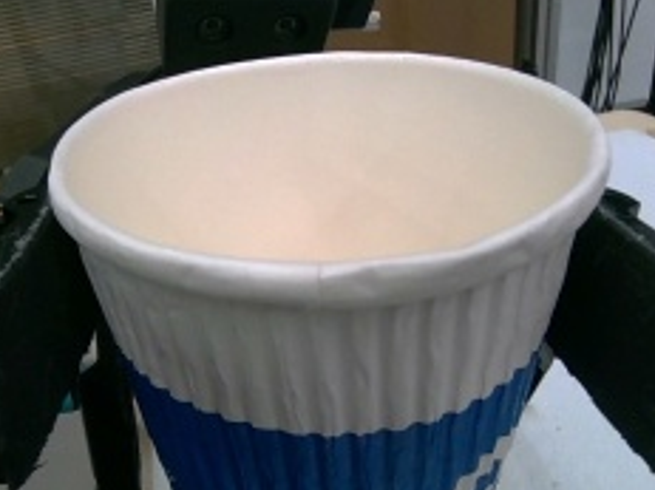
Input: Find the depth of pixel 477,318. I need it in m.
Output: About 0.069 m
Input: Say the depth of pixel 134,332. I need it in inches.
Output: About 2.9 in
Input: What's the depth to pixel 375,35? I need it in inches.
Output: About 69.9 in
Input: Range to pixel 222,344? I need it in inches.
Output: About 2.6 in
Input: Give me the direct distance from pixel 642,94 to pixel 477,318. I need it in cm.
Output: About 156.3 cm
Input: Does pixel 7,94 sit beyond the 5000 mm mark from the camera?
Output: No
